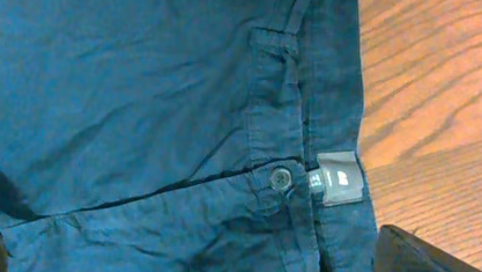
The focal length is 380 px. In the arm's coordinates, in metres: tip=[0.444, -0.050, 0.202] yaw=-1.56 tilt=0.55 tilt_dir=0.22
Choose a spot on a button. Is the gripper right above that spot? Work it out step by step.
Button: at (280, 178)
Going straight down, the gripper lands at: (219, 191)
Offset right in the image: about 0.048 m
Offset up in the image: about 0.011 m
Image right, in the arm's axes = (cos(yaw), sin(yaw)) = (cos(-1.56), sin(-1.56)) = (0.011, -1.000)
Image up, in the arm's axes = (-sin(yaw), cos(yaw)) = (1.000, 0.011)
Move = offset right * image right + offset up * image up = 0.048 * (0.011, -1.000) + 0.011 * (1.000, 0.011) = (0.012, -0.048) m
Goal = tip + move = (0.444, -0.050) + (0.012, -0.048) = (0.456, -0.098) m
Distance to move = sqrt(0.012^2 + (-0.048)^2) = 0.049 m
Lined up (within 0.02 m)? 0.049 >= 0.02, so no
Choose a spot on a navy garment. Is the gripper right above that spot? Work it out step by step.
Navy garment: at (90, 64)
Going straight down, the gripper lands at: (219, 191)
Offset right in the image: about -0.111 m
Offset up in the image: about 0.106 m
Image right, in the arm's axes = (cos(yaw), sin(yaw)) = (cos(-1.56), sin(-1.56)) = (0.011, -1.000)
Image up, in the arm's axes = (-sin(yaw), cos(yaw)) = (1.000, 0.011)
Move = offset right * image right + offset up * image up = -0.111 * (0.011, -1.000) + 0.106 * (1.000, 0.011) = (0.105, 0.112) m
Goal = tip + move = (0.444, -0.050) + (0.105, 0.112) = (0.549, 0.062) m
Distance to move = sqrt(0.105^2 + 0.112^2) = 0.154 m
Lined up (within 0.02 m)? 0.154 >= 0.02, so no
